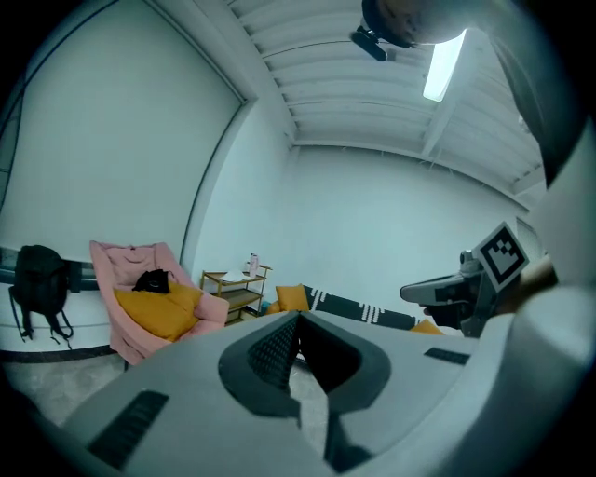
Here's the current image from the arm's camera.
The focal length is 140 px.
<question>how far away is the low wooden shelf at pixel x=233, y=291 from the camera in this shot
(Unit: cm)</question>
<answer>Around 156.5 centimetres.</answer>
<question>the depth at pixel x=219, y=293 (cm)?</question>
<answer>About 104.5 centimetres from the camera.</answer>
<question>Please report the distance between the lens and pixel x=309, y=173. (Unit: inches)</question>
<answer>That's 86.1 inches.</answer>
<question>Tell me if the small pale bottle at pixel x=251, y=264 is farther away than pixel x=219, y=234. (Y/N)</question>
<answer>Y</answer>
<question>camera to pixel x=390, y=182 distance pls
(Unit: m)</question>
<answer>It's 1.773 metres away.</answer>
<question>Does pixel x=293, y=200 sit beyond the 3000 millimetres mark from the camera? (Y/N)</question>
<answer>N</answer>
